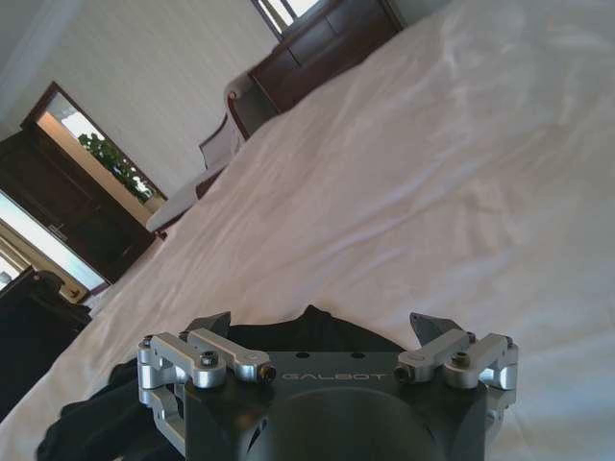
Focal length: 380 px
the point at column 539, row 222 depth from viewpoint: 0.9 feet
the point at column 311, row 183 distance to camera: 2.1 feet
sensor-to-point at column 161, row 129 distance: 13.2 feet
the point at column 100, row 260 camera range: 14.9 feet
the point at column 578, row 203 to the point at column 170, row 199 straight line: 13.9 feet
